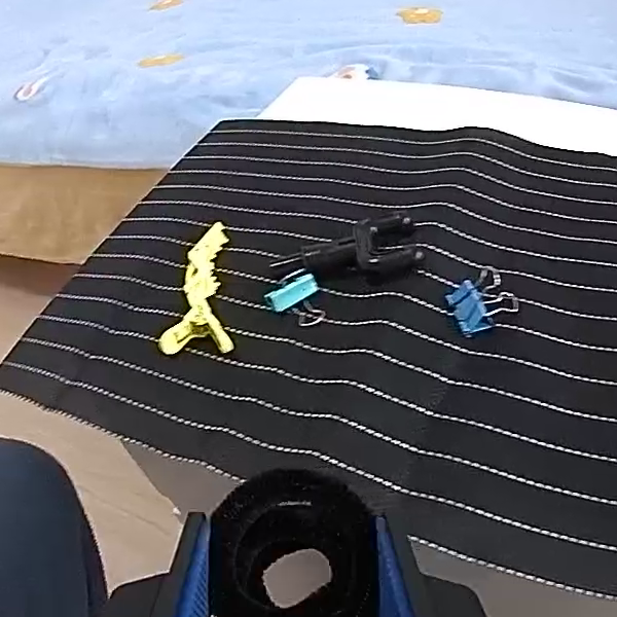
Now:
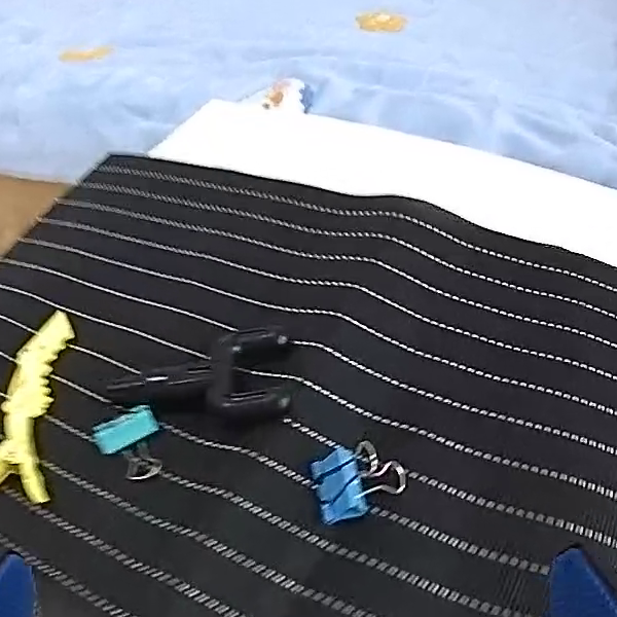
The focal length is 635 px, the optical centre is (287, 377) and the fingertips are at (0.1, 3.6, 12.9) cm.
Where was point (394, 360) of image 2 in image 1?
[493, 232]
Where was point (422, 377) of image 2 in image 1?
[516, 242]
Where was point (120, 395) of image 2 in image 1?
[283, 269]
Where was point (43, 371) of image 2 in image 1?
[209, 264]
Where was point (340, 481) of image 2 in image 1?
[471, 304]
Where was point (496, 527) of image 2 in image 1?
[595, 329]
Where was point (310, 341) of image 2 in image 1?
[426, 223]
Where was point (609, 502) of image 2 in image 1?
out of view
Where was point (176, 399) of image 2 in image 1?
[328, 267]
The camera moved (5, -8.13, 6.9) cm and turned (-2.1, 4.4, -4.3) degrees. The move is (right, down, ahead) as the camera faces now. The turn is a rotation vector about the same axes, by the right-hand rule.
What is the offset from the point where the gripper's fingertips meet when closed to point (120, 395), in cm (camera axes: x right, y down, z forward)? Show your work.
Same point in image 1: (283, 269)
Lens distortion: small
Corrected for the turn = (283, 269) rotated by (2.1, -4.4, 4.3) degrees = (243, 243)
Shift in y = 243 - 395 = -152 px
Pixels from centre = 243 - 377 = -134 px
Depth = (focal length * move down - pixels from centre * move ahead) / shift = (635 * (-8.13) - (-134) * 6.9) / (-152) = (-5162.55 - (-924.6)) / (-152) = -4237.95 / (-152) = 27.9 cm
Right of the camera ≈ -7.5 cm
Down from the camera ≈ 0.8 cm
Offset = (right, down, depth) - fingertips = (-7.5, 0.8, 27.9) - (0.1, 3.6, 12.9) = (-7.6, -2.8, 15.0) cm
Would closing now pinch that exact spot? no
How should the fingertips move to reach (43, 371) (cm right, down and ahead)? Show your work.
Same point in image 1: (209, 264)
Lens distortion: significant, but it mostly cancels in the depth
Corrected for the turn = (209, 264) rotated by (2.1, -4.4, 4.3) degrees = (168, 231)
Shift in y = 231 - 371 = -140 px
Pixels from centre = 231 - 377 = -146 px
Depth = (focal length * move down - pixels from centre * move ahead) / shift = (635 * (-8.13) - (-146) * 6.9) / (-140) = (-5162.55 - (-1007.4)) / (-140) = -4155.15 / (-140) = 29.7 cm
Right of the camera ≈ -12.0 cm
Down from the camera ≈ -0.3 cm
Offset = (right, down, depth) - fingertips = (-12.0, -0.3, 29.7) - (0.1, 3.6, 12.9) = (-12.1, -3.9, 16.8) cm
Would closing now pinch that exact spot? no
